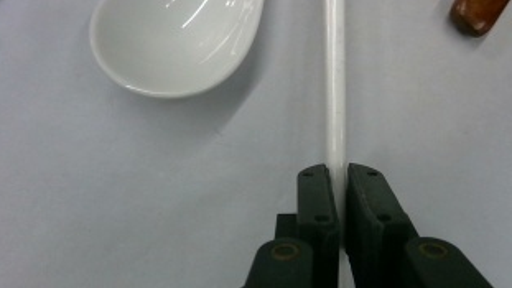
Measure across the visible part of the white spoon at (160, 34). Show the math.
True size ≈ 4.5 cm
Edge pixels: (91, 34), (254, 34)
Apparent size = 254 - 91 = 163 px
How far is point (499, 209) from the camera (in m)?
0.128
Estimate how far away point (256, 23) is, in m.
0.110
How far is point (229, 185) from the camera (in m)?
0.119
